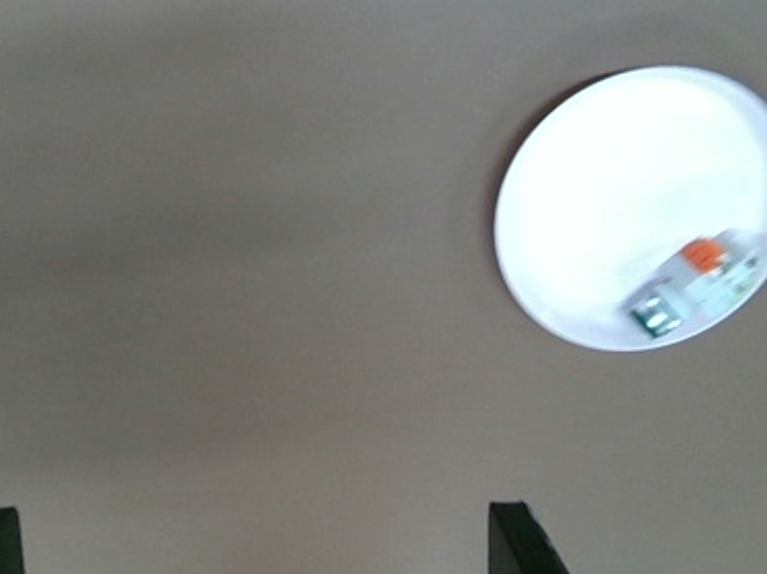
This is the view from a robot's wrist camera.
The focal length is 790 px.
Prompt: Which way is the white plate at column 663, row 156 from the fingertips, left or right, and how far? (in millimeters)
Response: 236 right

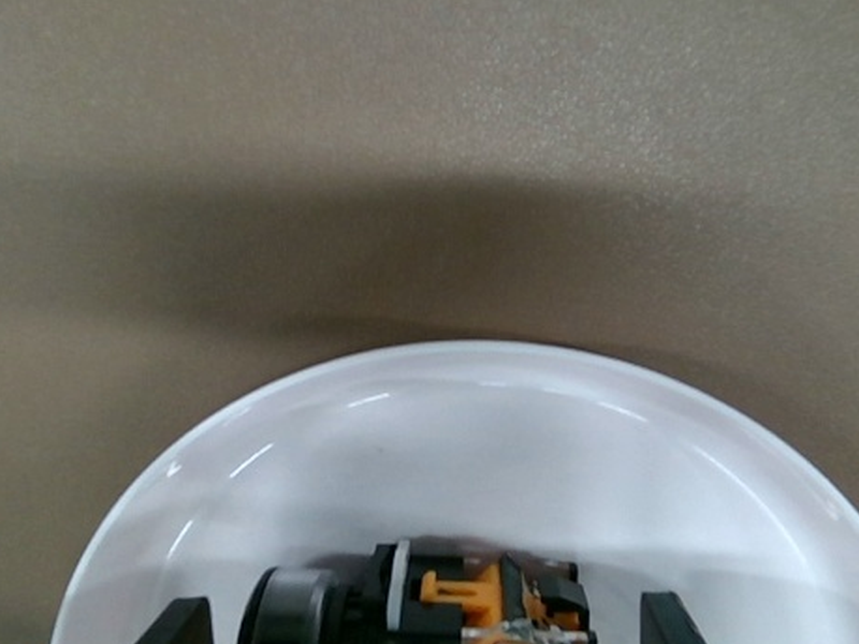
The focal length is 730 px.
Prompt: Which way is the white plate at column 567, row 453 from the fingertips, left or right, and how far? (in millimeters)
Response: 30 right

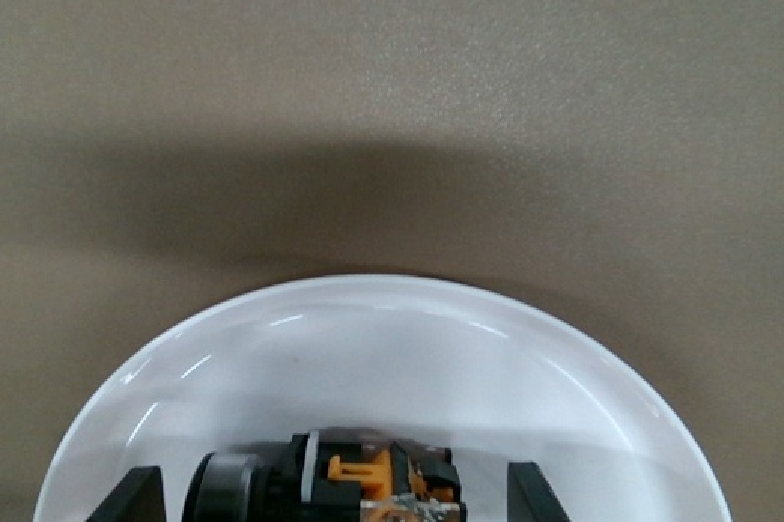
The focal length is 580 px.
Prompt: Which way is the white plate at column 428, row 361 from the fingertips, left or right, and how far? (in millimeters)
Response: 25 right

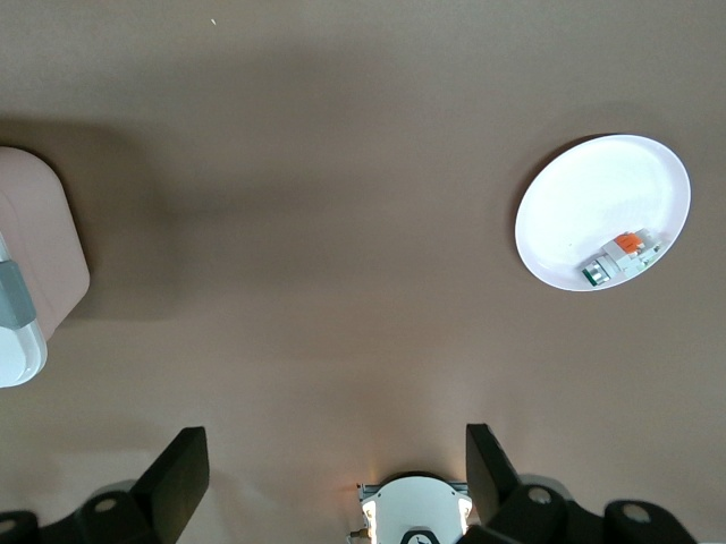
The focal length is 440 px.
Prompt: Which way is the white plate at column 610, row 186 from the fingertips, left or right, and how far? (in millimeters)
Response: 282 right

